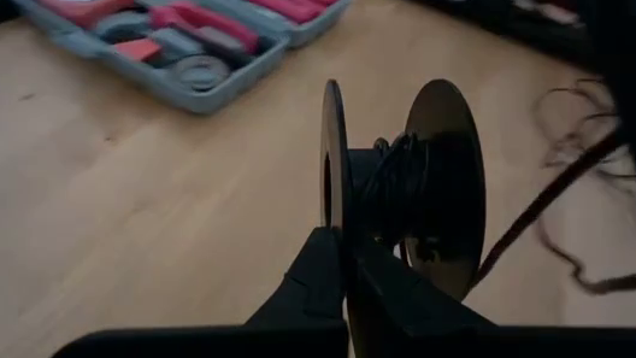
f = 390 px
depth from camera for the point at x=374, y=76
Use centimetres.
38.0 cm
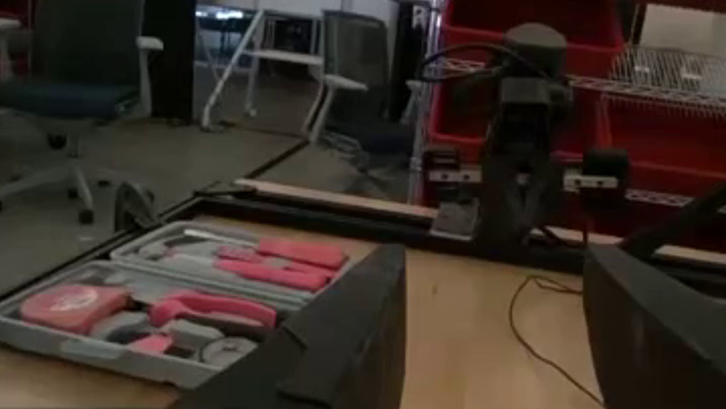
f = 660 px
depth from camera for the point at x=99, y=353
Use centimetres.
46.6 cm
